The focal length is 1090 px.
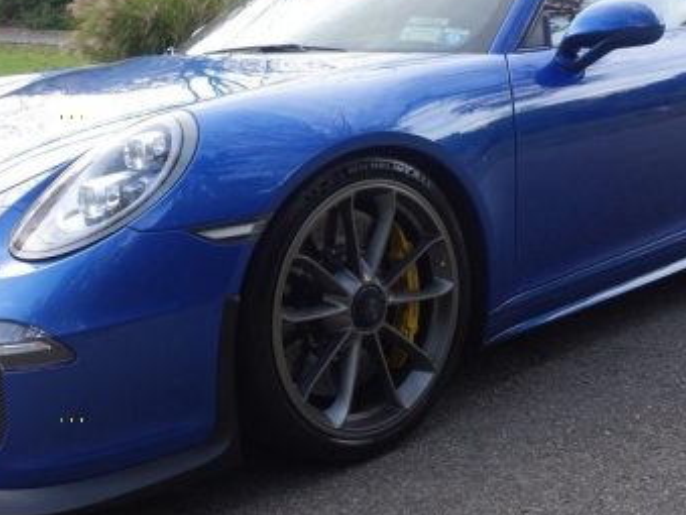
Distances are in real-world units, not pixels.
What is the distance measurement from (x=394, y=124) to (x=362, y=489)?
33.6 inches

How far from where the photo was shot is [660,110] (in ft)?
10.9

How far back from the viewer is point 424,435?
9.13 feet

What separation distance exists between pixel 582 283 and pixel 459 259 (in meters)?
0.58

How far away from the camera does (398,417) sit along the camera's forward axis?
8.75ft

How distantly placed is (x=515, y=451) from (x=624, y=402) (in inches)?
17.0

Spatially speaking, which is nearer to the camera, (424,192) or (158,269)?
(158,269)

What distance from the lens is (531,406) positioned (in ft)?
9.67

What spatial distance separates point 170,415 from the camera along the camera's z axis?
2.25m

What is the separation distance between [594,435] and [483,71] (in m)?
0.97

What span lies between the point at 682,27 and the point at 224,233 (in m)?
2.06

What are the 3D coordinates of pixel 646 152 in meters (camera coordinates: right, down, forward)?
(0.90, -0.31, 3.28)

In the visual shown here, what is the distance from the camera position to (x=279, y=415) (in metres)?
2.41

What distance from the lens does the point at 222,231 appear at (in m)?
2.27

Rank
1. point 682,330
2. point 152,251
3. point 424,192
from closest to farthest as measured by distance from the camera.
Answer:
point 152,251, point 424,192, point 682,330

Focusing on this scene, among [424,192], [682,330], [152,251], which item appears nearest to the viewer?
[152,251]

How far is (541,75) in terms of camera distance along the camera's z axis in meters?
3.00

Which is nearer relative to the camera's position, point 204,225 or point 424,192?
point 204,225

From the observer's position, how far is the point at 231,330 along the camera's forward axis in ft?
7.53

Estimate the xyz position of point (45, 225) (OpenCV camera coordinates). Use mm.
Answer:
(-611, -66, 2215)

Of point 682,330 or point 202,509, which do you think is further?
point 682,330

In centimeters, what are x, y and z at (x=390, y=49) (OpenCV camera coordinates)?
(13, -59, 308)

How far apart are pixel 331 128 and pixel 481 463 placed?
86cm
